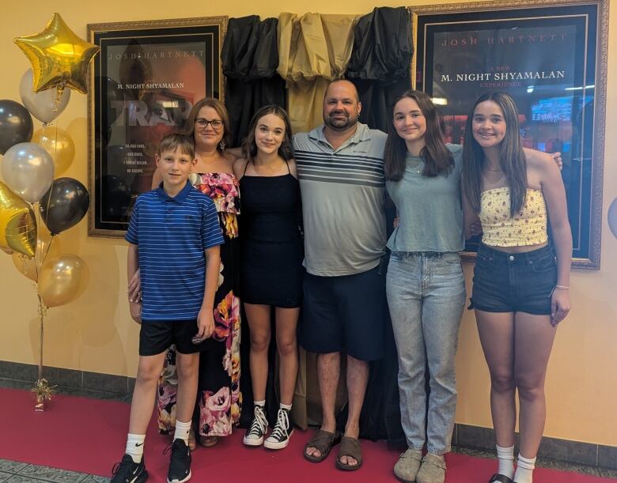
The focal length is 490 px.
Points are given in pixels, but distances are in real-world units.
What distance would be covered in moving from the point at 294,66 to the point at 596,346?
2046mm

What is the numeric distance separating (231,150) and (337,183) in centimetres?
62

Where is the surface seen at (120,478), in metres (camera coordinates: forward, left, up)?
(2.05, 0.79, -1.00)

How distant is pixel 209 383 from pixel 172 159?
1.09 metres

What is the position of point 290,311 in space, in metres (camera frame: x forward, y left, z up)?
(2.39, 0.09, -0.35)

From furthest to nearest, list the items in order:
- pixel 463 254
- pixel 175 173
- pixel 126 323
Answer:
pixel 126 323 → pixel 463 254 → pixel 175 173

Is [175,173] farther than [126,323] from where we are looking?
No

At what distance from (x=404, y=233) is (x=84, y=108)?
6.97 ft

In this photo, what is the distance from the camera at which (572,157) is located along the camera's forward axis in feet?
7.58

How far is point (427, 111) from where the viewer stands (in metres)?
2.12

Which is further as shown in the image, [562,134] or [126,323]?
[126,323]

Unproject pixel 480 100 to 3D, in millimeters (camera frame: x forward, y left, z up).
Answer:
(1998, -708, 579)

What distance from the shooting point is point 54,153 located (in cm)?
273

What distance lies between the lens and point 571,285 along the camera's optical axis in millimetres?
2369

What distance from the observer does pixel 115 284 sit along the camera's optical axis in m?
3.00

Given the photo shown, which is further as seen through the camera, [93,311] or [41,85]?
[93,311]

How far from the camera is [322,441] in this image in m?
2.38

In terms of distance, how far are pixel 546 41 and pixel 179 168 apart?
1.82 m

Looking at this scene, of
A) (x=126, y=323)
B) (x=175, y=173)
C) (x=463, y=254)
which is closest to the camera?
(x=175, y=173)

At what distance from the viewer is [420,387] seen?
2229 millimetres

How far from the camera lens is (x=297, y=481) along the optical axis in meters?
2.15

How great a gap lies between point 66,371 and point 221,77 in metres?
2.09

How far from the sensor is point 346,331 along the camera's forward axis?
235cm
